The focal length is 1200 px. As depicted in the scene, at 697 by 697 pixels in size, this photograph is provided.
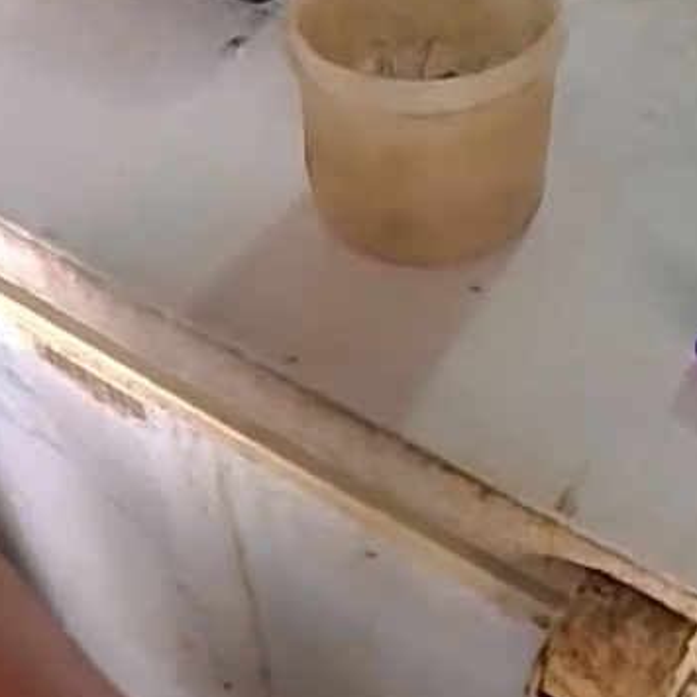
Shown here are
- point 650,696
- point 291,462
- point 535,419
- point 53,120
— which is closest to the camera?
point 650,696

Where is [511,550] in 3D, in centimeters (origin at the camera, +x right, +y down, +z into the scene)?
(5.4, 6.7, 40.5)

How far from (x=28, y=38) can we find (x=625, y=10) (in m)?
0.282

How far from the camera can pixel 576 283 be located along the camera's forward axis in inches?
17.74

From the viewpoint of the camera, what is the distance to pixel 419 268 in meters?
0.450

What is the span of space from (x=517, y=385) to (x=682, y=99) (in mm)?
175

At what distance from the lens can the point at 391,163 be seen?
0.407m

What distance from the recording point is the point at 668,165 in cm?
47.7

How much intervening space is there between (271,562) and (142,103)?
0.208 metres

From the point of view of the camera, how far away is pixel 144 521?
59.7cm

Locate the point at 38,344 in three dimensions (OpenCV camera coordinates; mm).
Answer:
(-137, -3, 541)

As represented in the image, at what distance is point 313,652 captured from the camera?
22.88 inches

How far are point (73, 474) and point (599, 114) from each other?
318 millimetres

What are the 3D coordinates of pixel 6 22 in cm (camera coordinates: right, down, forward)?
(-16.6, -15.9, 57.9)

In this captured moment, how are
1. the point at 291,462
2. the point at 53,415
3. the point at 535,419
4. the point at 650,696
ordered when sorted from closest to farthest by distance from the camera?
1. the point at 650,696
2. the point at 535,419
3. the point at 291,462
4. the point at 53,415

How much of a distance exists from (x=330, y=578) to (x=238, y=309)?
0.131 metres

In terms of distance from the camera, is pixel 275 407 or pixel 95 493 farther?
pixel 95 493

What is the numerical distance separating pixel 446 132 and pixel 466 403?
91 millimetres

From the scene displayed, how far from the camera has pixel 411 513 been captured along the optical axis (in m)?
0.432

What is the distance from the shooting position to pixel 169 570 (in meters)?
0.613

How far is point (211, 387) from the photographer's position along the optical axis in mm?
464

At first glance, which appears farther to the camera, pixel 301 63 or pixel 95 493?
pixel 95 493
